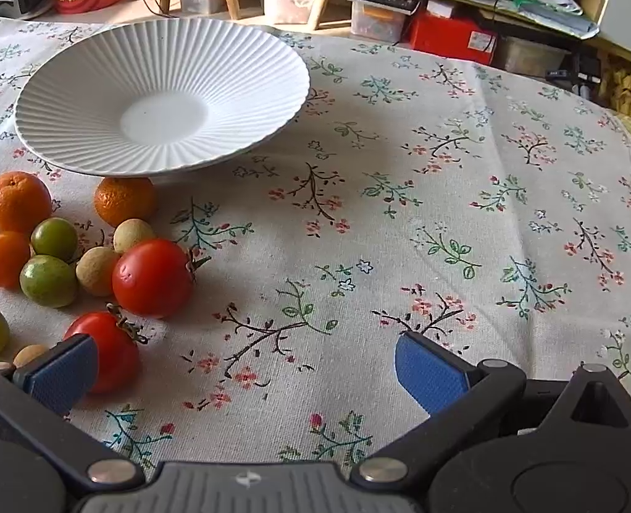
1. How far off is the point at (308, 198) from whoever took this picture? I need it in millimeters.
286 mm, roughly.
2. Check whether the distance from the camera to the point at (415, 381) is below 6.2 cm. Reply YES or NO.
NO.
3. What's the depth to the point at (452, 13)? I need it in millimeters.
It's about 1062 mm away.
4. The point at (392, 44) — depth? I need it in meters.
The camera is 1.182 m from the point at (392, 44).
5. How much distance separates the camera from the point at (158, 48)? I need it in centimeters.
34.4 cm from the camera.
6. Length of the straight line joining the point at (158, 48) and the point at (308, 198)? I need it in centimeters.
Best guess: 19.6 cm.
